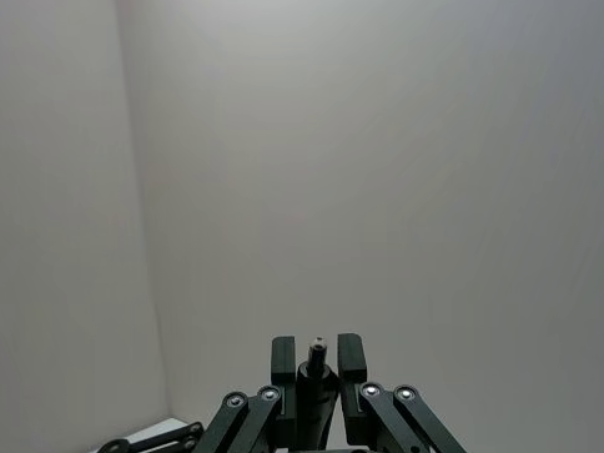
What depth does the camera see the surface at (539,115) at?
A. 24.8 cm
B. 40.7 cm
Answer: B.
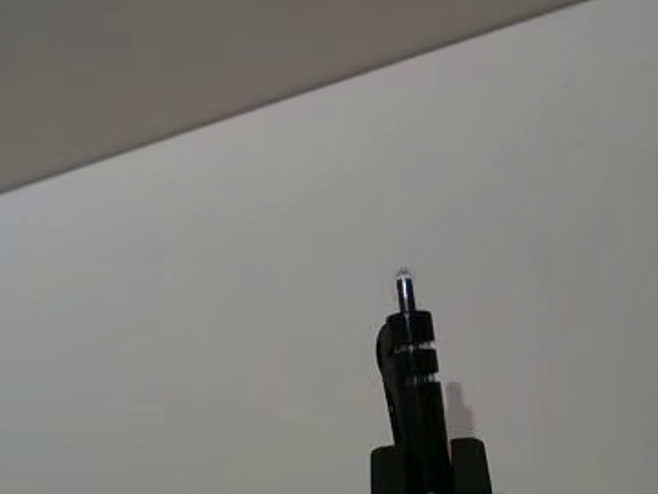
What depth does the camera see the surface at (331,370) at?
A. 45.2 cm
B. 28.9 cm
C. 18.5 cm
Answer: B.
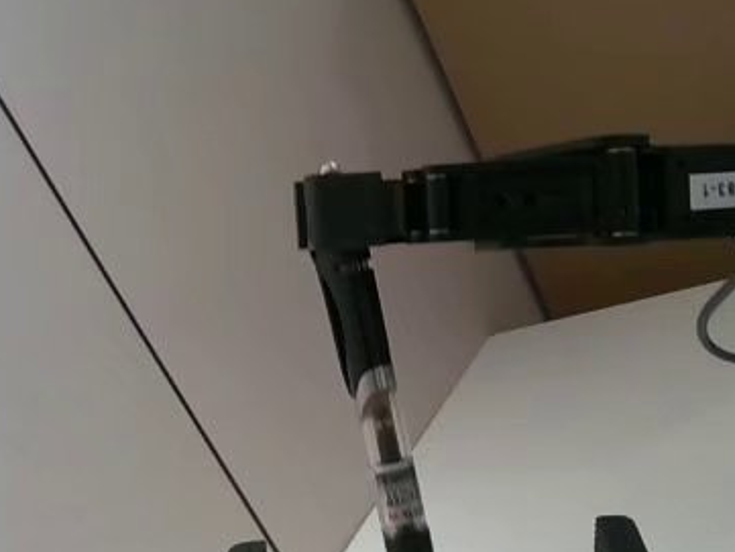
What depth does the camera see the surface at (550,263) at?
A. 102.2 cm
B. 216.5 cm
Answer: A.
